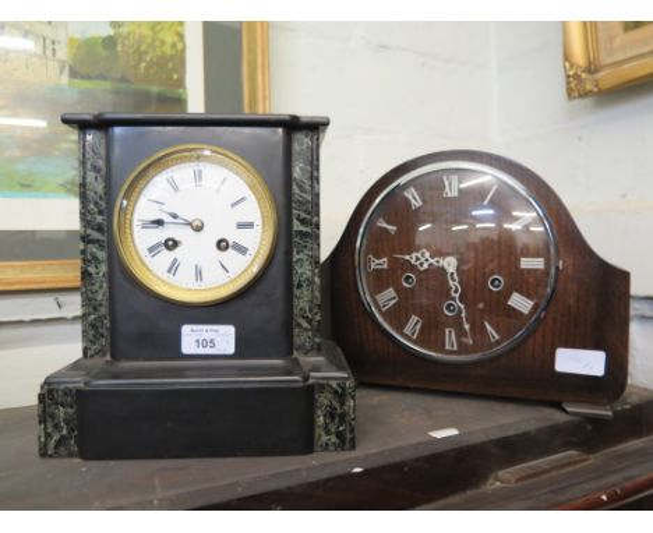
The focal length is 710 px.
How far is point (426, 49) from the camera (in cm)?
93.5
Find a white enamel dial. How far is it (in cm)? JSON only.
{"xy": [196, 225], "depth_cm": 58.3}
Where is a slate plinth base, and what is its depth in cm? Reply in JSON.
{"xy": [198, 409], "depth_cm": 54.3}
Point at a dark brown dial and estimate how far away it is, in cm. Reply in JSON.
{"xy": [456, 261], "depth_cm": 65.0}
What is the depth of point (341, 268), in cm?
69.3
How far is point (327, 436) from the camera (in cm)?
55.1
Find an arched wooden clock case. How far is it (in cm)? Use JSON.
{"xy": [476, 285], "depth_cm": 64.7}
